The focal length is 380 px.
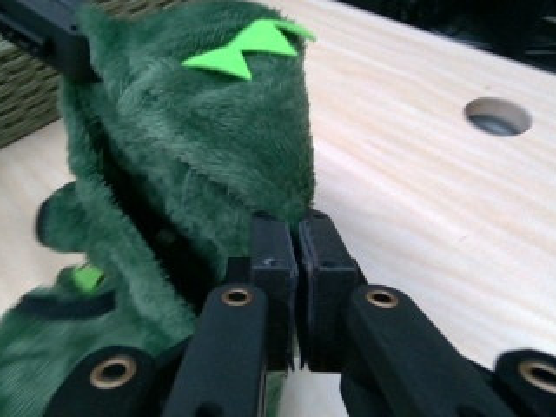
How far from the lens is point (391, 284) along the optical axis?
23.2 cm

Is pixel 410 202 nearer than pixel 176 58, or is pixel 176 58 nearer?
pixel 176 58

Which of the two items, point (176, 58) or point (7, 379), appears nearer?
point (176, 58)

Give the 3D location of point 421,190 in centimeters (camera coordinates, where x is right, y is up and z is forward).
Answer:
(10.1, 1.3, 27.6)

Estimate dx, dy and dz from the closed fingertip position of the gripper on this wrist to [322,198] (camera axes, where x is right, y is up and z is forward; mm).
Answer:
(31, 13, 160)

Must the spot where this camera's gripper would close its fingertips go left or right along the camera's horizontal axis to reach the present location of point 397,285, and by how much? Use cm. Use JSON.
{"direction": "right", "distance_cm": 7.0}

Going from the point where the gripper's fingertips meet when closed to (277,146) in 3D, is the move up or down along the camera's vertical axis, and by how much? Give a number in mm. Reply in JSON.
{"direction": "up", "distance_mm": 21}

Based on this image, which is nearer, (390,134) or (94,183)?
(94,183)

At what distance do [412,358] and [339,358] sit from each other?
0.080ft

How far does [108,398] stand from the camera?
0.159ft

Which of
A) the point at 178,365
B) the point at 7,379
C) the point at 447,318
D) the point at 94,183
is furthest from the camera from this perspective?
the point at 447,318

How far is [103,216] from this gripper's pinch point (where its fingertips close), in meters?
0.065

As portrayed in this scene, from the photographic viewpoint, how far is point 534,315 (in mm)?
219

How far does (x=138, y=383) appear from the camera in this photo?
0.052 meters

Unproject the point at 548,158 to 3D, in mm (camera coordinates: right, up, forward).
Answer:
(198, 36, 292)

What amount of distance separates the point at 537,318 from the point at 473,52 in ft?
0.895

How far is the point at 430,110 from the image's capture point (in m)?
0.331

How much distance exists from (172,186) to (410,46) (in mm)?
362

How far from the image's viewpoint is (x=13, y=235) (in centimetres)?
26.0

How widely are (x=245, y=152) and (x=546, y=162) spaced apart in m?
0.287

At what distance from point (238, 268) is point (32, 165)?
302 millimetres

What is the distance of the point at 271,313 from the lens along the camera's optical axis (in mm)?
74

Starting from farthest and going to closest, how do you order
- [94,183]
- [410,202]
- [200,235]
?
[410,202] > [94,183] > [200,235]

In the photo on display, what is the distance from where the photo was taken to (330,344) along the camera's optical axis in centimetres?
7.7

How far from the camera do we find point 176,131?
0.281 feet

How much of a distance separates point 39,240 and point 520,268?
30.8cm

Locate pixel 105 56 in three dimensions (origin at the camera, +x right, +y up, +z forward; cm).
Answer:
(-4.5, 4.0, 9.5)
